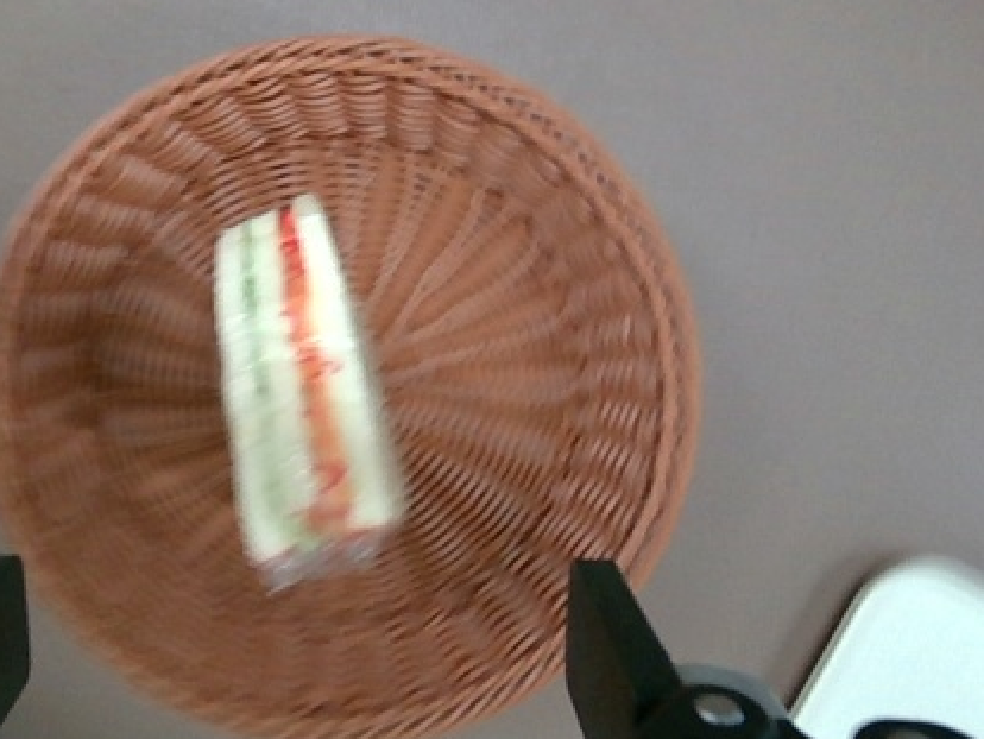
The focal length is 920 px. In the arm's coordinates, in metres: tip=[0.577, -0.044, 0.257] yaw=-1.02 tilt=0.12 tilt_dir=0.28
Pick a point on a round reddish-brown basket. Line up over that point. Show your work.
Round reddish-brown basket: at (516, 283)
Going straight down, the gripper lands at: (320, 408)
Offset right in the picture: about 0.087 m
Offset up in the picture: about 0.037 m
Picture right, in the arm's axes = (cos(yaw), sin(yaw)) = (cos(-1.02), sin(-1.02)) = (0.523, -0.852)
Picture up, in the arm's axes = (-sin(yaw), cos(yaw)) = (0.852, 0.523)
Move = offset right * picture right + offset up * picture up = 0.087 * (0.523, -0.852) + 0.037 * (0.852, 0.523) = (0.077, -0.055) m
Target = tip + move = (0.577, -0.044) + (0.077, -0.055) = (0.654, -0.099) m
Distance to move = sqrt(0.077^2 + (-0.055)^2) = 0.095 m
Lined up already (within 0.02 m)? 0.095 >= 0.02, so no
